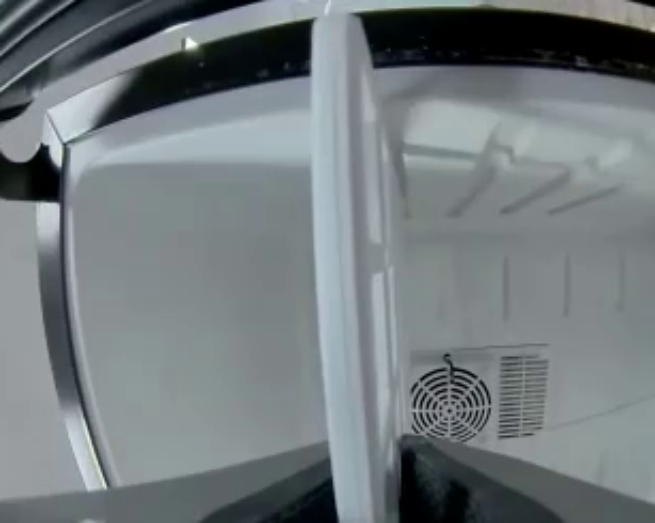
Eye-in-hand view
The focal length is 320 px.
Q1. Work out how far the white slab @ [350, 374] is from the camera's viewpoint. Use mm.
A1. 63 mm

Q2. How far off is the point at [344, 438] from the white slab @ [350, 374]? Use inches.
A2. 0.6 in

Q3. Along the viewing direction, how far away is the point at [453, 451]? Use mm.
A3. 78 mm

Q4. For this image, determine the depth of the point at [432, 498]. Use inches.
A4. 2.8 in

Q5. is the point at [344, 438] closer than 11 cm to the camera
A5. yep

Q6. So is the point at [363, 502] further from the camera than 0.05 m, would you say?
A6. yep

